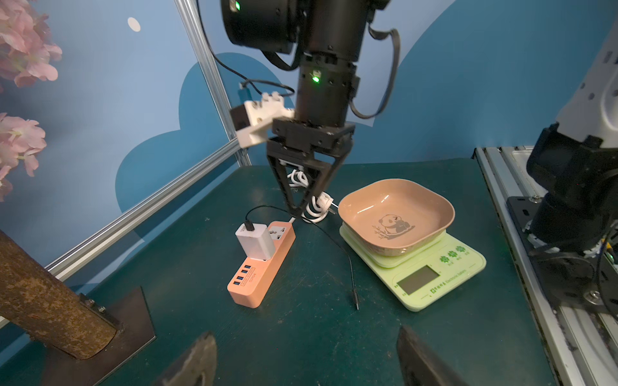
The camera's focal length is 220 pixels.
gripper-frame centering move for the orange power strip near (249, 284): 8 centimetres left; 14 centimetres down
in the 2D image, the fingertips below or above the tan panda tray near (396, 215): below
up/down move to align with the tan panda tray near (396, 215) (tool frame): 8 centimetres down
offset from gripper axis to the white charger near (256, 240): 7 centimetres left; 10 centimetres down
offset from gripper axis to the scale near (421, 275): 15 centimetres right; 11 centimetres down
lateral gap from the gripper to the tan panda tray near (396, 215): 15 centimetres right
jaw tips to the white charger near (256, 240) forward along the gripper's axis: 21 centimetres
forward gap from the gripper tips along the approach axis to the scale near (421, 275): 15 centimetres
